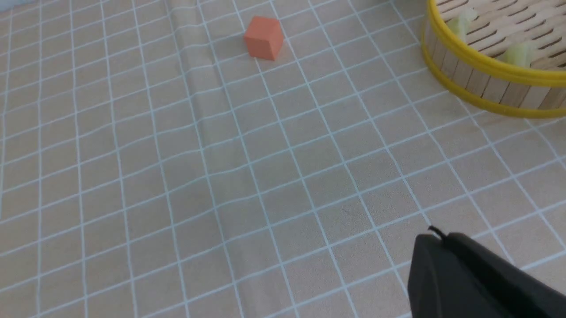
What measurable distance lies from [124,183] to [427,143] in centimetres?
33.8

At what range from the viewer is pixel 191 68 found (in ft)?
1.715

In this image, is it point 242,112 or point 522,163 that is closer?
point 522,163

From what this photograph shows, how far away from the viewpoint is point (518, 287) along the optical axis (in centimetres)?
8.8

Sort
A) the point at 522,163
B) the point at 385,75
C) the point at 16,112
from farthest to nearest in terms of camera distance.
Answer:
the point at 16,112
the point at 385,75
the point at 522,163

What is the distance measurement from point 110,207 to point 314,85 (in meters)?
0.274

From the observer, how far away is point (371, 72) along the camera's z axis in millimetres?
480

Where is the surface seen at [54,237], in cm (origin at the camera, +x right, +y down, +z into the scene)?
(-25.2, 8.1, 43.9)

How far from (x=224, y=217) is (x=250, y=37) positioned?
222 millimetres

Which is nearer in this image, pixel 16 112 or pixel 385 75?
pixel 385 75

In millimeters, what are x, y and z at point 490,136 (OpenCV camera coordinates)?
(212, -29, 417)

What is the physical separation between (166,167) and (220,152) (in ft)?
0.214

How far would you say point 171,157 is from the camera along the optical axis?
46.4cm

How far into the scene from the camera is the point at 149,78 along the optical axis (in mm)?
530

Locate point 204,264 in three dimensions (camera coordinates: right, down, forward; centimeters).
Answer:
(-8.0, 10.0, 39.7)

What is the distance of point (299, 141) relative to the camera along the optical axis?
1.473ft

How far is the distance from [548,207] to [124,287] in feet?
1.355

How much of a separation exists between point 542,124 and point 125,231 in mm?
450

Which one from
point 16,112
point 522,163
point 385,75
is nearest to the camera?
point 522,163

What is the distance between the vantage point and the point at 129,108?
510 millimetres

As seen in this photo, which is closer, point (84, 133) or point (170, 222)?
point (170, 222)

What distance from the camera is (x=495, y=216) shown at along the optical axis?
37.5 cm

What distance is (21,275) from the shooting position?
0.422 m
